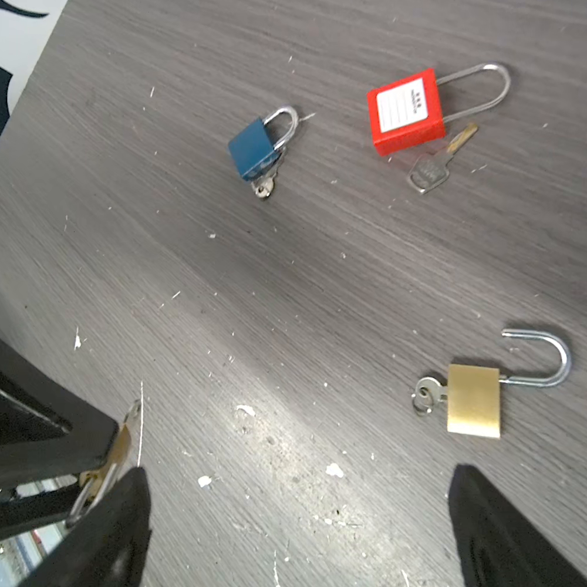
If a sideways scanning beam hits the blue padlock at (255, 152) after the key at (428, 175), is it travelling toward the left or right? left
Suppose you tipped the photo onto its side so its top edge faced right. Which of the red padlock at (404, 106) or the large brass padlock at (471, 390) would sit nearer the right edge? the red padlock
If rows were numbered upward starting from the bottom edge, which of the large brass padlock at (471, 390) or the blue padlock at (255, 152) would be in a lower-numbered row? the large brass padlock
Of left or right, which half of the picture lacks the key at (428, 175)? left
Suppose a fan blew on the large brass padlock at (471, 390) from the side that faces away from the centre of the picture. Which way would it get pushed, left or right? left
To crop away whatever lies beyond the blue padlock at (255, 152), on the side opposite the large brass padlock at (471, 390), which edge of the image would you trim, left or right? left
